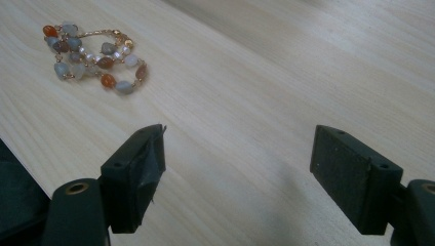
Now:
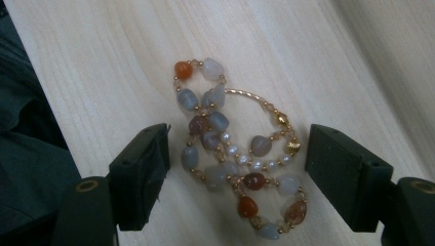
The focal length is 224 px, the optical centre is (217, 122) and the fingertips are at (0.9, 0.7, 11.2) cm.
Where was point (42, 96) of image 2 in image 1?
out of view
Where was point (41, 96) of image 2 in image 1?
out of view
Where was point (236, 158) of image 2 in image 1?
[93, 60]
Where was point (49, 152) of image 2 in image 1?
out of view
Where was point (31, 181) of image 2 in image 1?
out of view
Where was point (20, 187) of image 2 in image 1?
out of view
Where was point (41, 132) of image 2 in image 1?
out of view
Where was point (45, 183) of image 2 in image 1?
out of view
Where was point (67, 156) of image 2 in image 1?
out of view
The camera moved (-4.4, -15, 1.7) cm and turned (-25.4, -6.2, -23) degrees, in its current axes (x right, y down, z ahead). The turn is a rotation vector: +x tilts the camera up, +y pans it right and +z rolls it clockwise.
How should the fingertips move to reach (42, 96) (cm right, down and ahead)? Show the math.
In image 1: out of view, so can't triangulate
Depth ≈ 21.0 cm
Right of the camera ≈ -16.6 cm
Down from the camera ≈ -2.5 cm
Offset = (right, down, depth) - fingertips = (-16.6, -2.5, 21.0) - (0.9, 0.7, 11.2) = (-17.5, -3.2, 9.8) cm
Between the fingers? no
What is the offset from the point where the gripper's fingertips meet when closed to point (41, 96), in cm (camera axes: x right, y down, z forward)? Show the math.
In image 1: out of view, so can't triangulate
Depth ≈ 20.9 cm
Right of the camera ≈ -16.6 cm
Down from the camera ≈ -2.5 cm
Offset = (right, down, depth) - fingertips = (-16.6, -2.5, 20.9) - (0.9, 0.7, 11.2) = (-17.5, -3.2, 9.7) cm
Between the fingers? no
